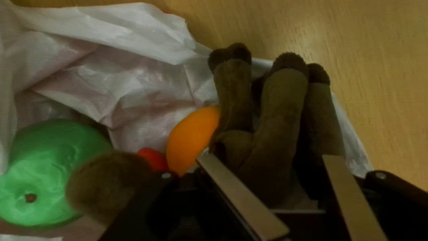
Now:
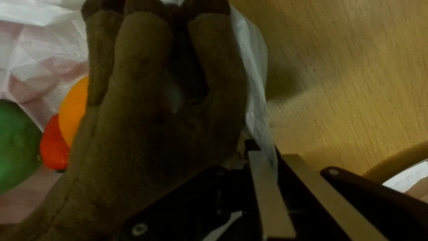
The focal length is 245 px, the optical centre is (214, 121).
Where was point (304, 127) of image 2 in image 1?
hidden
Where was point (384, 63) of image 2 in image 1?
[404, 130]
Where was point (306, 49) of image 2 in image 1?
[355, 114]
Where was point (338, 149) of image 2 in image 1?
hidden
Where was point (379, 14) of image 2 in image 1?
[403, 96]
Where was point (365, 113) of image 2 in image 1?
[390, 168]
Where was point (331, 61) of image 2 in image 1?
[370, 124]
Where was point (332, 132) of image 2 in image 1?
hidden
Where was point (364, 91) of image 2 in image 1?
[390, 150]
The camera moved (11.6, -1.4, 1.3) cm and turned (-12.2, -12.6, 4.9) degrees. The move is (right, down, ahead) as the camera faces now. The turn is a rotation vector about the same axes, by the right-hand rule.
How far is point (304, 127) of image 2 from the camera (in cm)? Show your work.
Same point in image 1: hidden, so can't triangulate
Depth by eye ~ 21.3 cm
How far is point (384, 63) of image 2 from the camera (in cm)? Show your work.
Same point in image 1: (404, 130)
Lens distortion: small
Corrected for the turn = (404, 130) rotated by (12.2, 12.6, -4.9) degrees = (515, 49)
Parallax in x = 515 - 384 = 131 px
Pixels from centre = 515 - 214 = 301 px
Depth = (focal length * move right - pixels from centre * move ahead) / parallax = (245 * 11.6 - 301 * 1.3) / 131 = (2842 - 391.3) / 131 = 2450.7 / 131 = 18.7 cm
